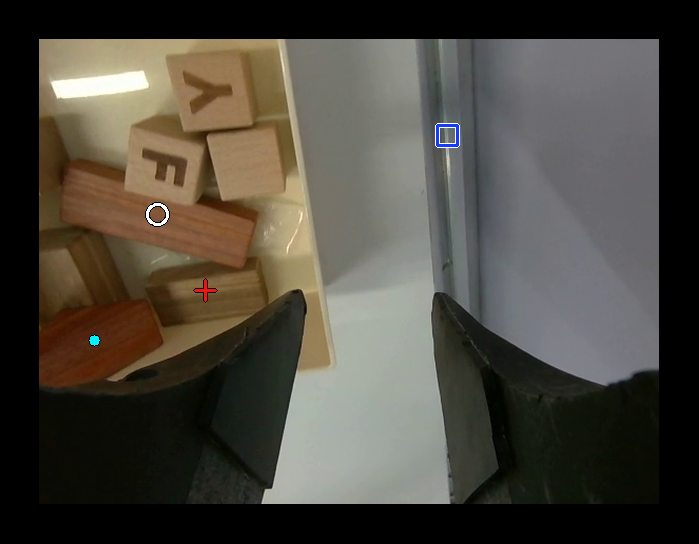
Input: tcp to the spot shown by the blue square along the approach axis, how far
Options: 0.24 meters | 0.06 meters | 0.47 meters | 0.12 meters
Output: 0.12 meters
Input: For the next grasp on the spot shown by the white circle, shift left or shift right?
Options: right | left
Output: left
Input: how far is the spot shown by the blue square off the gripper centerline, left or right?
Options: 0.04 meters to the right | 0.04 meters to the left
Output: 0.04 meters to the right
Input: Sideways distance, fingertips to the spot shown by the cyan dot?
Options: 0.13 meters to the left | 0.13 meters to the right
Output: 0.13 meters to the left
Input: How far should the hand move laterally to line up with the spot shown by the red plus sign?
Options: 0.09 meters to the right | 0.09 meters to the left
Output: 0.09 meters to the left
